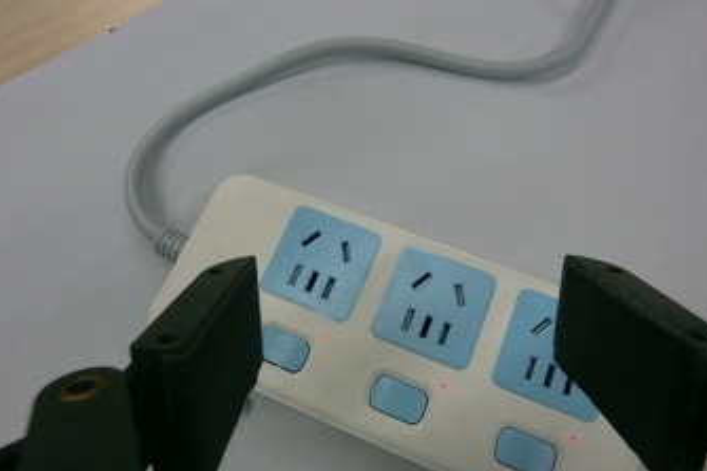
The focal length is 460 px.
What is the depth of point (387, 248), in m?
0.162
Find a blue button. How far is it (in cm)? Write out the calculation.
Position in the image: (399, 400)
Opposite edges: (372, 387), (424, 411)
Apparent span = √((424 − 372)² + (411 − 387)²) = 57 px
Real span ≈ 1.8 cm
Depth = focal length × real span / apparent span = 460 × 1.8 / 57 = 14.5 cm
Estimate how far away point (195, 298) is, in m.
0.082
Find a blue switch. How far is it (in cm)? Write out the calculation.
Position in the image: (285, 347)
Opposite edges: (274, 365), (290, 334)
Apparent span = √((290 − 274)² + (365 − 334)²) = 35 px
Real span ≈ 1.1 cm
Depth = focal length × real span / apparent span = 460 × 1.1 / 35 = 14.5 cm
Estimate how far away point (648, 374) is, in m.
0.077
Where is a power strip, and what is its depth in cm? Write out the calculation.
Position in the image: (408, 328)
Opposite edges: (373, 443), (458, 252)
Apparent span = √((458 − 373)² + (443 − 252)²) = 209 px
Real span ≈ 6.9 cm
Depth = focal length × real span / apparent span = 460 × 6.9 / 209 = 15.2 cm
